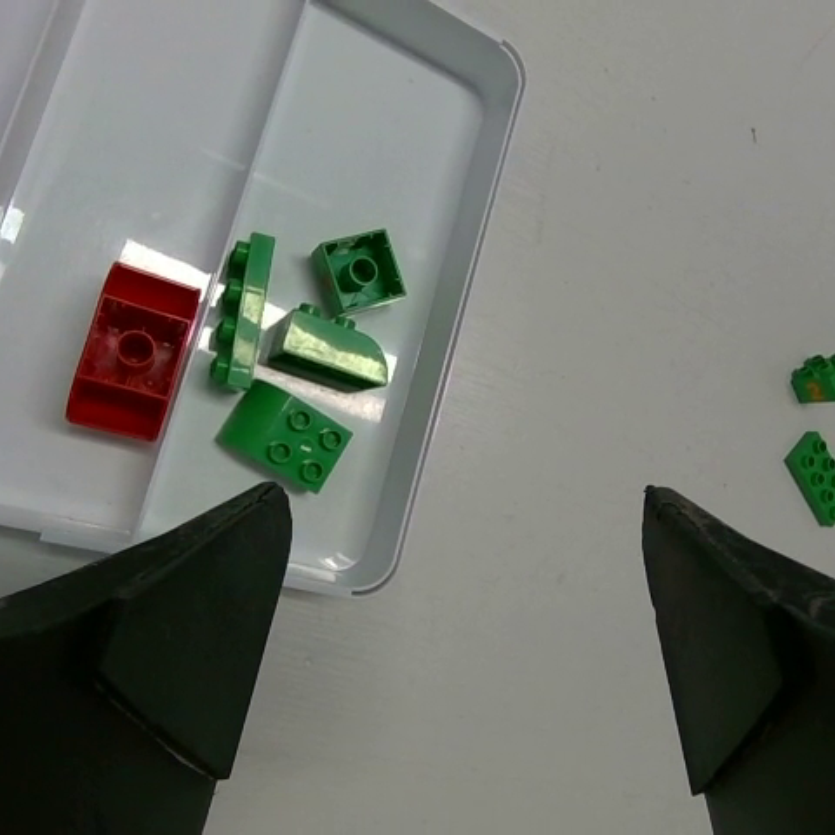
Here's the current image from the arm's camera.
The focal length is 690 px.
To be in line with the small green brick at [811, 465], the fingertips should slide 22.9 cm right.
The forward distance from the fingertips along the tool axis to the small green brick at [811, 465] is 19.7 cm.
